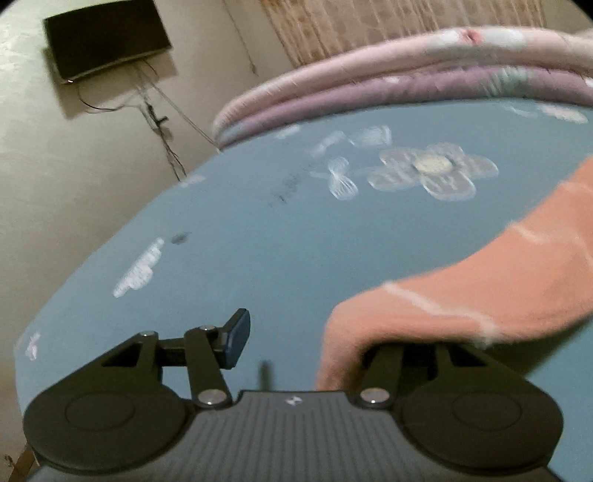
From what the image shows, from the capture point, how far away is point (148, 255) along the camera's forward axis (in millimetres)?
425

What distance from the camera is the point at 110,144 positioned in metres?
1.056

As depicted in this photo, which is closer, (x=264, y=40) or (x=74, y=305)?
(x=74, y=305)

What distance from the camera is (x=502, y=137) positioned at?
349 millimetres

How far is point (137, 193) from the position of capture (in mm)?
1191

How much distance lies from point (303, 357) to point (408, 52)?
78.2cm

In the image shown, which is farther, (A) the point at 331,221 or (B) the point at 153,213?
(B) the point at 153,213

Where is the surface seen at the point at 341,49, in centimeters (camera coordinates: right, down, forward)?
(35.9, -155.9, 171.0)

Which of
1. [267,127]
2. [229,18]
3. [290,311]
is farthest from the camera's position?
[229,18]

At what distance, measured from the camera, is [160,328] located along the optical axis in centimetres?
26.3

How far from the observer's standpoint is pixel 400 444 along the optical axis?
0.142ft

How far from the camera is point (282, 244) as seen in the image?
0.310 meters

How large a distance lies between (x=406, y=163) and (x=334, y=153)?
6.32 inches

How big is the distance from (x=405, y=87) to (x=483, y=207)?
1.833ft

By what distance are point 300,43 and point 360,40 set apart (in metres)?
0.495

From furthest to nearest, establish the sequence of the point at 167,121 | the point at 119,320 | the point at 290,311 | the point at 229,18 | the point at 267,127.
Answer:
the point at 229,18 → the point at 167,121 → the point at 267,127 → the point at 119,320 → the point at 290,311

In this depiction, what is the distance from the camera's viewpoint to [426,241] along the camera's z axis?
235 mm

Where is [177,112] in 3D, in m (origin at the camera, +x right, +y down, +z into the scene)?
(-0.676, -0.809, 1.360)

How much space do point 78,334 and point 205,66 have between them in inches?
72.42

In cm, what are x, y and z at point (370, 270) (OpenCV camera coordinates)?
(6.5, 1.5, 23.2)

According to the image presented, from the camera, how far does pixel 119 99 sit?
3.455 ft

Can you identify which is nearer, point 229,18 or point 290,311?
point 290,311

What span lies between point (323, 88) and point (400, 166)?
55.0cm
